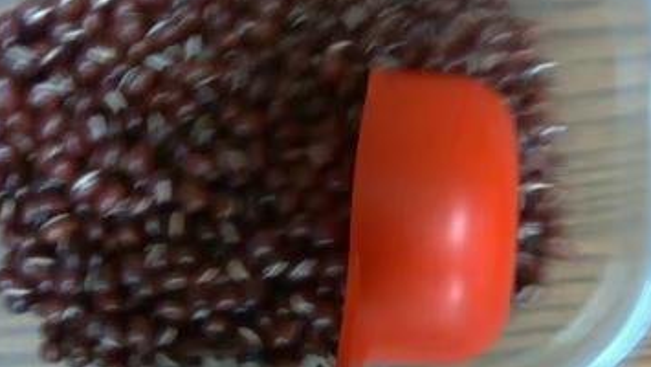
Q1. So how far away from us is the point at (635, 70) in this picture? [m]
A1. roughly 0.197 m

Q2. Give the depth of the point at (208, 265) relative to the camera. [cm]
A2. roughly 14.7 cm

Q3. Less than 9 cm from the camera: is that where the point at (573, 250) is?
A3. nope

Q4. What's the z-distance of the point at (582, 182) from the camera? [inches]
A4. roughly 8.0 in

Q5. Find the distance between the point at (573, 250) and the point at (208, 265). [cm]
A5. roughly 13.1 cm

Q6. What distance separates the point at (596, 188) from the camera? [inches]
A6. roughly 8.0 in

